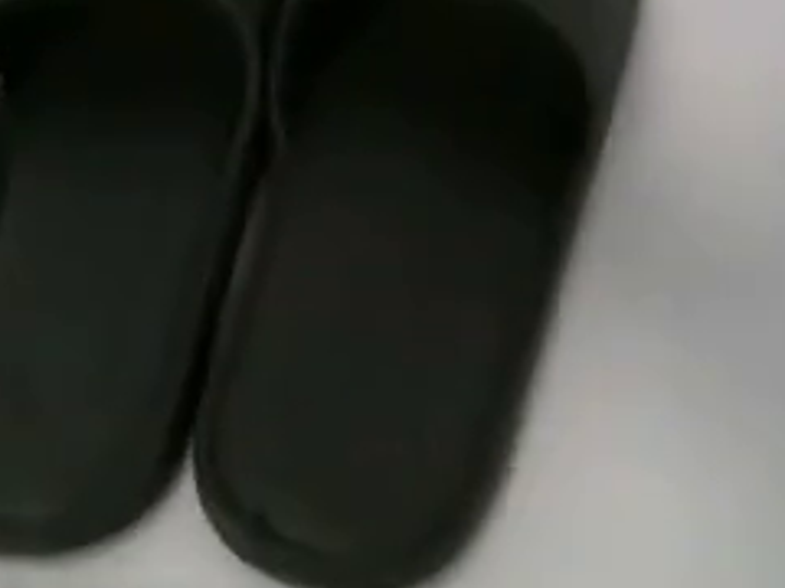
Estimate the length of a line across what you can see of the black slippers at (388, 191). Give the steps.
Actual size ~ 8.8 cm
Opposite edges: (266, 155), (567, 245)
Apparent size = sqrt((567 - 266)**2 + (245 - 155)**2) = 314 px
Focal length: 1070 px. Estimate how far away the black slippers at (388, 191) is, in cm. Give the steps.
Depth = focal length * actual size / apparent size = 1070 * 8.8 / 314 = 30.0 cm
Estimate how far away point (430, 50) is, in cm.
31.3
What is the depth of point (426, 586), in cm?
27.0
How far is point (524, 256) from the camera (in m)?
0.289
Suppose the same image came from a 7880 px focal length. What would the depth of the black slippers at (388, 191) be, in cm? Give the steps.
Depth = focal length * actual size / apparent size = 7880 * 8.8 / 314 = 220.8 cm
